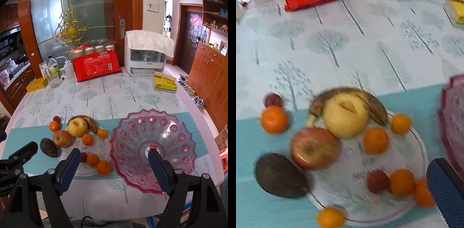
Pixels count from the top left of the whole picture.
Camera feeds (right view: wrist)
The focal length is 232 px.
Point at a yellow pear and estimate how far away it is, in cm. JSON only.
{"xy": [344, 117], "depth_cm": 32.6}
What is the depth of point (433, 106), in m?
0.40
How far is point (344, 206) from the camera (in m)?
0.30
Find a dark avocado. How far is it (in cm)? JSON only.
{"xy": [280, 175], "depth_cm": 27.9}
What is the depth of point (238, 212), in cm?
29.0
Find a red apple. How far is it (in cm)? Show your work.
Pixel: (314, 148)
Endpoints: (291, 145), (339, 153)
Size in the image = sqrt((339 - 291)^2 + (153 - 145)^2) = 49 px
True size ≈ 6.8 cm
Distance from the camera = focal length * true size / size in the image = 232 * 6.8 / 49 = 32.2 cm
